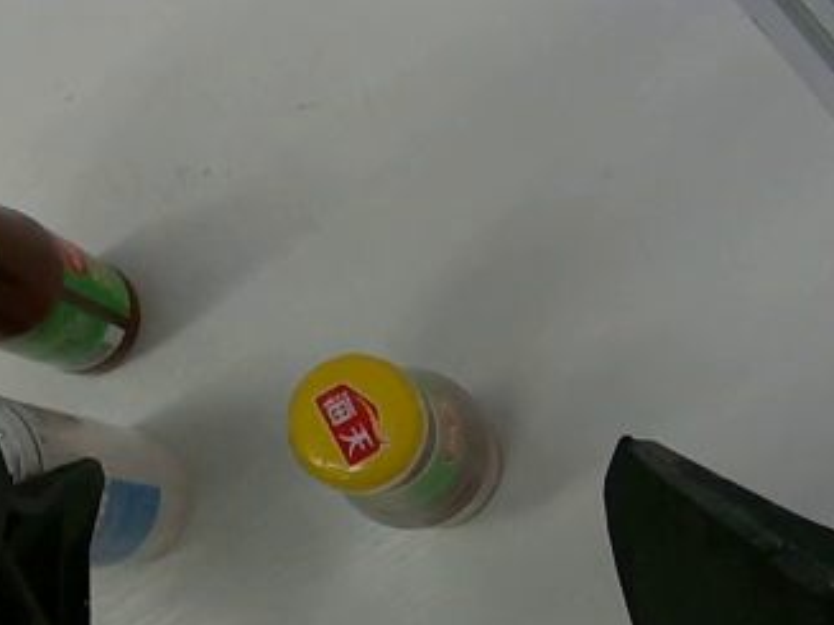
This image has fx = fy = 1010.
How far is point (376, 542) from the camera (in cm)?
41.5
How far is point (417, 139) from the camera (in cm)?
44.5
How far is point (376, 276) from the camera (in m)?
0.437
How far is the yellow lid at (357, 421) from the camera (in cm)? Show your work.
Real span ≈ 3.2 cm
Opposite edges: (357, 355), (357, 491)
Span in the image = 491 - 355 = 136 px
Distance = focal length · real span / span in the image = 1010 · 3.2 / 136 = 23.8 cm
